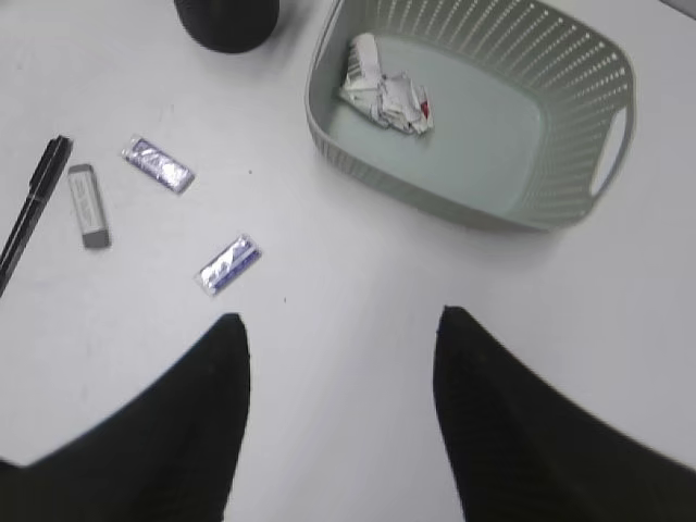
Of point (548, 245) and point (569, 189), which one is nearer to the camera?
point (569, 189)

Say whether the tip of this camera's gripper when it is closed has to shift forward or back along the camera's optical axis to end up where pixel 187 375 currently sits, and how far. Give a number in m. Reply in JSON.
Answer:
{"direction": "back", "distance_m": 0.032}

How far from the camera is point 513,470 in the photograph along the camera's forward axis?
7.5 centimetres

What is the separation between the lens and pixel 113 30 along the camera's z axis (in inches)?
15.84

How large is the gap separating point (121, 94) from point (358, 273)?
8.79 inches

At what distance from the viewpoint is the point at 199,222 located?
1.327 feet

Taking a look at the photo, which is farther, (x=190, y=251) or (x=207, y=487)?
(x=190, y=251)

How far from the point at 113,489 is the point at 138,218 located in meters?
0.36

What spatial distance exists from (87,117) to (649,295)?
0.47m

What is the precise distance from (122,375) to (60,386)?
4.3 centimetres

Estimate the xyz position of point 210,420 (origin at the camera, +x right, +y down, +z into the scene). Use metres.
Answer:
(-0.023, 0.030, 0.089)

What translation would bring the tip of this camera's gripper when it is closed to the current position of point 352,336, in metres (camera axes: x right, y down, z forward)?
(0.004, 0.049, 0.294)

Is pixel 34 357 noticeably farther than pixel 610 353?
No

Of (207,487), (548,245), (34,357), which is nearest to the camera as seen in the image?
(207,487)

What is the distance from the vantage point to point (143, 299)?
0.40 m

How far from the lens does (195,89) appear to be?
409mm

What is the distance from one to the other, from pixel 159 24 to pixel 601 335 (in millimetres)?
427

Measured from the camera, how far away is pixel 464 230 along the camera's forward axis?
0.43 m

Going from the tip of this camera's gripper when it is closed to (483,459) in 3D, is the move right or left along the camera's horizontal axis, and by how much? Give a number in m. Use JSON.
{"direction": "right", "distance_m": 0.024}

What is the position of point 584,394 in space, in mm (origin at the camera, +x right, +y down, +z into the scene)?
(190, 125, 437)

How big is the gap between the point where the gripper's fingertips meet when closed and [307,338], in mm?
295

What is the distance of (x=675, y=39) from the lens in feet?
1.54

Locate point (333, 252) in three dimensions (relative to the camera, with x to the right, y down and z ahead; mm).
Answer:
(-13, 10, 417)

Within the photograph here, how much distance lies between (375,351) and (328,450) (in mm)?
82

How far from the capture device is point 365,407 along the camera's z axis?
413 millimetres

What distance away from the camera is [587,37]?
0.37 metres

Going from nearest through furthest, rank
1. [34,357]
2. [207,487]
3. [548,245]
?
[207,487], [34,357], [548,245]
